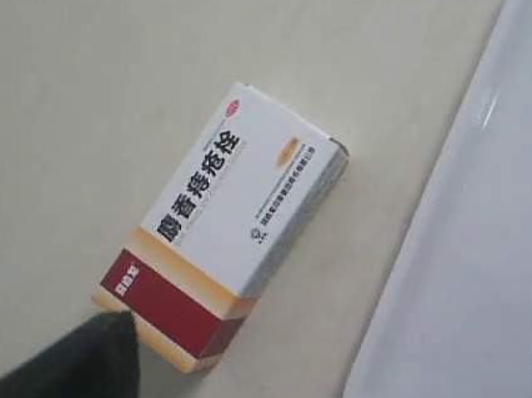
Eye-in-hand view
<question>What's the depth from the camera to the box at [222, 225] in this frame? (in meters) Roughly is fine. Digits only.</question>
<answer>0.28</answer>
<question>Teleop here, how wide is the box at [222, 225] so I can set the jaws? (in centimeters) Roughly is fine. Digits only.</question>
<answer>6</answer>
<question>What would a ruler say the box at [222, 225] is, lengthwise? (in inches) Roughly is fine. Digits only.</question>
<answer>5</answer>
